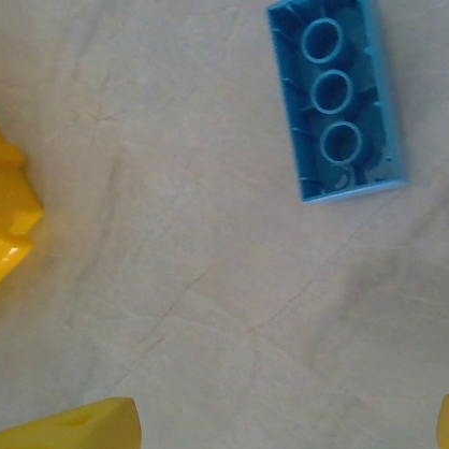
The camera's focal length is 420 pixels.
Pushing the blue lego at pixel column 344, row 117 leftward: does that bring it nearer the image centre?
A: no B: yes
B: yes
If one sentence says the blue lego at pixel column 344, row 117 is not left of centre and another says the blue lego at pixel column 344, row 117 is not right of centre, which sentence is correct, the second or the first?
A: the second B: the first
B: the first
